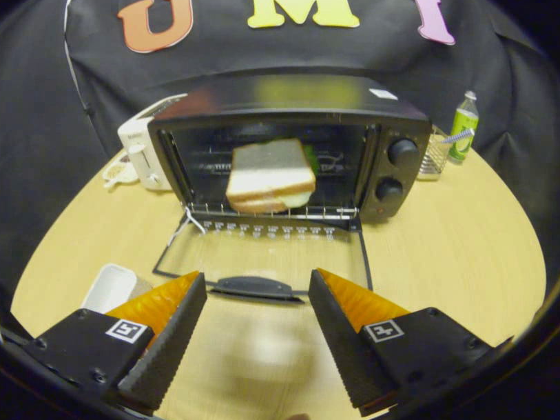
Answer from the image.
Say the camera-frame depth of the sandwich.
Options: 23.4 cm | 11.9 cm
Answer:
23.4 cm
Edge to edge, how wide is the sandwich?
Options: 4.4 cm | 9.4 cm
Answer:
9.4 cm
